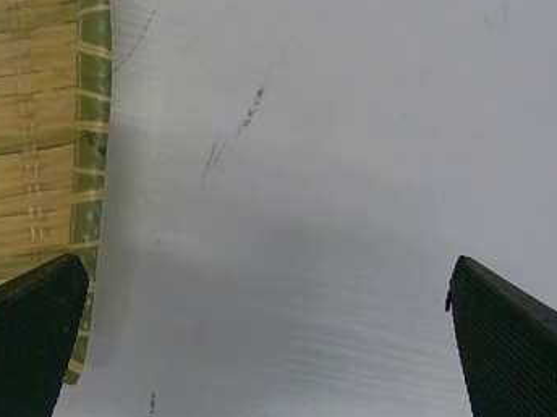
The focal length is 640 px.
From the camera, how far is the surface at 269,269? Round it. 11 in
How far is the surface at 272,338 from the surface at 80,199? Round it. 4 in
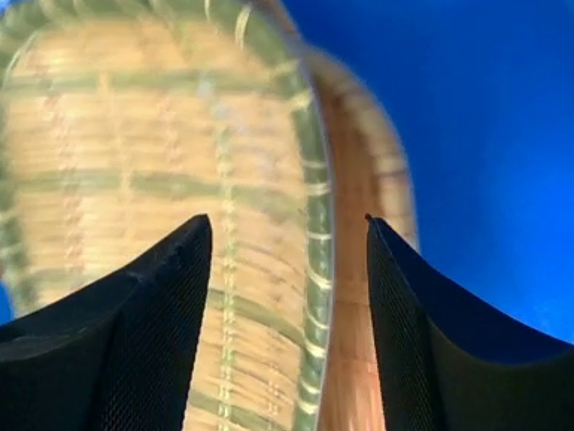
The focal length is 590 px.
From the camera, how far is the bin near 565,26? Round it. 9 in
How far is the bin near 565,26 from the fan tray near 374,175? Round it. 4 in
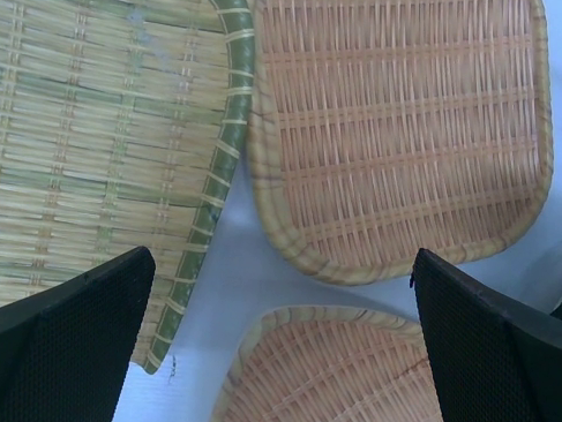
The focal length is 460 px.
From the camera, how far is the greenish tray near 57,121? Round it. 9 in
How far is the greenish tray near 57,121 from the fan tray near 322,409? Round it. 9 in
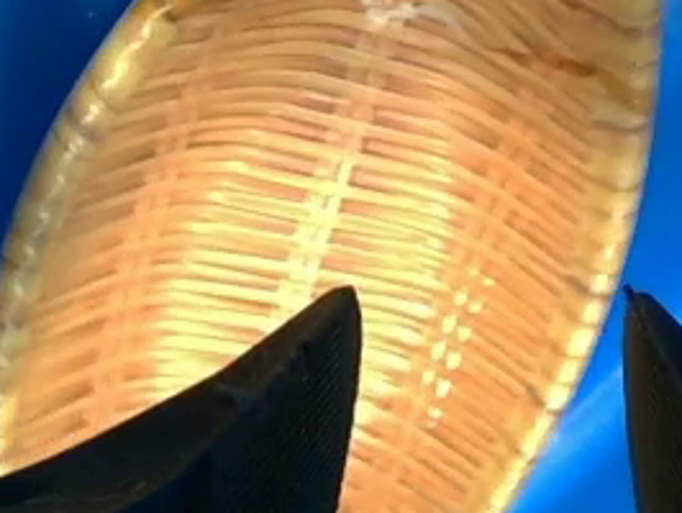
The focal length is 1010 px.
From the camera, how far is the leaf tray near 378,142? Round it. 7 in
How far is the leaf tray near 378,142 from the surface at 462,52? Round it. 1 in
